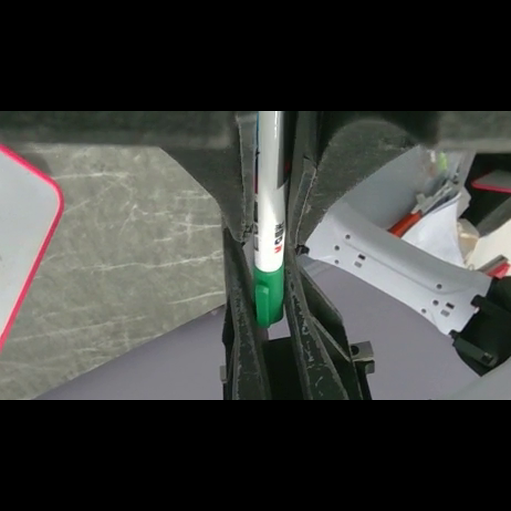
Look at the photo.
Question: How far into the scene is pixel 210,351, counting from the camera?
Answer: 31 inches

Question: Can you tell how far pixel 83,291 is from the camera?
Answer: 24 inches

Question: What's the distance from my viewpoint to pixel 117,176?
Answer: 22 inches

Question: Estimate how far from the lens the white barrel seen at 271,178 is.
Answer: 5 inches

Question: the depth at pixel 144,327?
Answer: 29 inches

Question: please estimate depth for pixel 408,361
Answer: 30 inches

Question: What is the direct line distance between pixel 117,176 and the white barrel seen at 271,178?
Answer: 18 inches

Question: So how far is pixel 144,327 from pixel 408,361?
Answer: 17 inches

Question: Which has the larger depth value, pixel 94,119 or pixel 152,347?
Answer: pixel 152,347

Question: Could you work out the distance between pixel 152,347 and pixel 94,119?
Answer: 31 inches

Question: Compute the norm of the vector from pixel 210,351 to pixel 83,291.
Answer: 10 inches

